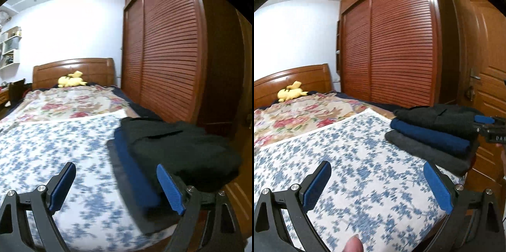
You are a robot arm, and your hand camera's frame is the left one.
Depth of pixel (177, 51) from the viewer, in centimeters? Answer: 56.8 cm.
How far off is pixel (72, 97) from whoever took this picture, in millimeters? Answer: 1240 mm.
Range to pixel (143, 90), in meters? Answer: 1.075 m.
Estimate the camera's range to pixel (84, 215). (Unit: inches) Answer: 8.0 in.
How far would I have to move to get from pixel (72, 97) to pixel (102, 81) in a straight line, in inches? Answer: 29.9 in.
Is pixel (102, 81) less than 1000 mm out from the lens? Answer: Nope.
